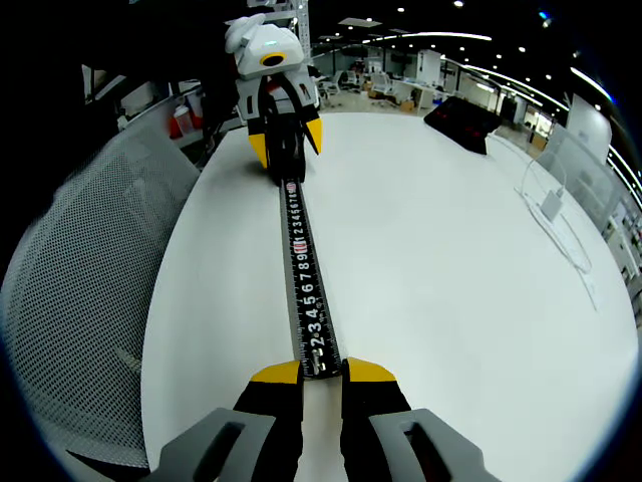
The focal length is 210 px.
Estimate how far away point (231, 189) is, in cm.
26.2
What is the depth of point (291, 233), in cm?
19.1
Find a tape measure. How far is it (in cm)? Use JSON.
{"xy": [319, 356], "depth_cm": 11.7}
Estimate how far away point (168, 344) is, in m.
0.125
